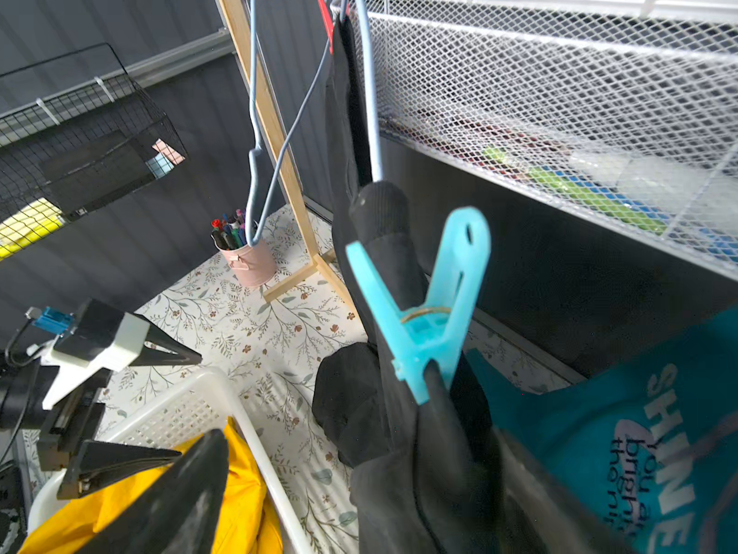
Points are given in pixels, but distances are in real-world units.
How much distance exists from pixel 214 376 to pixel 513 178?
46.3cm

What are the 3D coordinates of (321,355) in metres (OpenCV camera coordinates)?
(-0.089, 0.136, 0.576)

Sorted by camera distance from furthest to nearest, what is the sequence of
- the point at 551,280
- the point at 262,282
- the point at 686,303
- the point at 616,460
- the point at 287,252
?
1. the point at 287,252
2. the point at 262,282
3. the point at 551,280
4. the point at 686,303
5. the point at 616,460

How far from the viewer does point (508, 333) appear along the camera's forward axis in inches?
22.50

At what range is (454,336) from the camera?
0.289ft

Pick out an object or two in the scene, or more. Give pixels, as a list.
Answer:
- light blue-teal plastic clothespin (429, 312)
- thin light blue wire hanger (374, 119)

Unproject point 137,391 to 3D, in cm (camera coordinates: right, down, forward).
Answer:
(-43.4, 19.9, 57.1)

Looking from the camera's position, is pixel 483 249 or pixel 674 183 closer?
pixel 483 249

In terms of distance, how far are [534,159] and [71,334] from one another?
0.373m

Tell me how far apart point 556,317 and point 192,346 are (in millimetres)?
671

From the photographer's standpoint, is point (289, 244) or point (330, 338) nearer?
point (330, 338)

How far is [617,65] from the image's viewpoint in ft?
0.609

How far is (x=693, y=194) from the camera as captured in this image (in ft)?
0.668

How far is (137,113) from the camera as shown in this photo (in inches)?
21.89

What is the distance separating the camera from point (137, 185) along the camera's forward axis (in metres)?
0.494

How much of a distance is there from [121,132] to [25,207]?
0.184m

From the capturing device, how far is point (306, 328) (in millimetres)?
616

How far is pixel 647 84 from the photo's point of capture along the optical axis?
18.2 cm
